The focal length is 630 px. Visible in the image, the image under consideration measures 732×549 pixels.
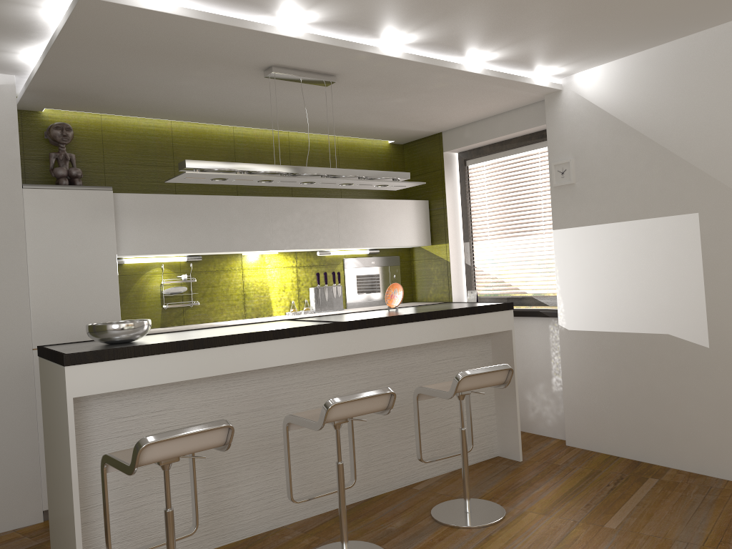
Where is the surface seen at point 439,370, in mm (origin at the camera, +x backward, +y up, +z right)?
(-4348, -659, 503)

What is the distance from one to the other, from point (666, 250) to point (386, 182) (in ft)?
6.15

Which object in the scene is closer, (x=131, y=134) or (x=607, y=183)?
(x=607, y=183)

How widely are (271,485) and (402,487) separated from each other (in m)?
0.96

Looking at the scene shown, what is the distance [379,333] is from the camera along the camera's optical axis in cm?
380

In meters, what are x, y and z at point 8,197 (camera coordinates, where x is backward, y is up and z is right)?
(-3.85, 0.47, -2.17)

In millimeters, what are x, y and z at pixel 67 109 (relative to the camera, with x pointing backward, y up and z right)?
(-4382, 1144, -2063)

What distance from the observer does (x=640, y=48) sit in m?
4.13

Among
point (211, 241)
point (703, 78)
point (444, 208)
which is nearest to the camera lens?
point (703, 78)

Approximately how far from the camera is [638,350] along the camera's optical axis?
4312 millimetres

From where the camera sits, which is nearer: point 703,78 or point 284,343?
point 284,343

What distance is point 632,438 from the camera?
14.4 feet

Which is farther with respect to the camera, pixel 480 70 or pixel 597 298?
pixel 597 298

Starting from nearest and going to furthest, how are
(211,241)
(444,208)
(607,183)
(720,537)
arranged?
(720,537), (607,183), (211,241), (444,208)

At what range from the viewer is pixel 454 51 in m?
3.97

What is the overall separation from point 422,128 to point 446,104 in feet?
2.54

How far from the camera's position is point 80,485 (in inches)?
117

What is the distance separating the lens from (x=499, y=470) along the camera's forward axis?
14.3 ft

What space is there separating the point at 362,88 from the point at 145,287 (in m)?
2.19

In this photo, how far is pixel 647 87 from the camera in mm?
4168

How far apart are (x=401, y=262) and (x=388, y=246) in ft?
1.67

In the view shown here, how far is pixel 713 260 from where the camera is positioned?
3883 mm

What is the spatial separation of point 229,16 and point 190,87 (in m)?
0.96
